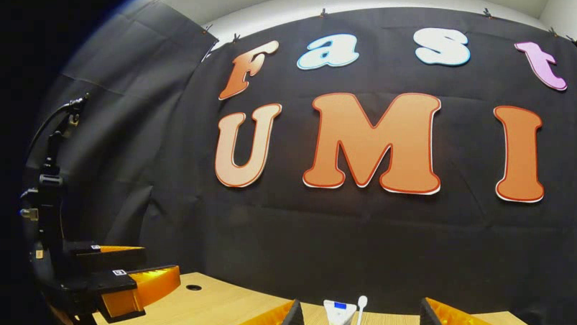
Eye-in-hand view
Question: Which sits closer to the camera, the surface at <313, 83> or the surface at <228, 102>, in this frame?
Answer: surface at <313, 83>

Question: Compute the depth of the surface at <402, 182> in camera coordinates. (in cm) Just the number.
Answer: 49.2

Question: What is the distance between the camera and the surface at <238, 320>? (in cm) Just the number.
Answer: 42.3

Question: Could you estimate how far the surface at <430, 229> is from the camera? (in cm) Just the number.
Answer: 43.7

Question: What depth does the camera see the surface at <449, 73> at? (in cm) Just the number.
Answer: 49.0

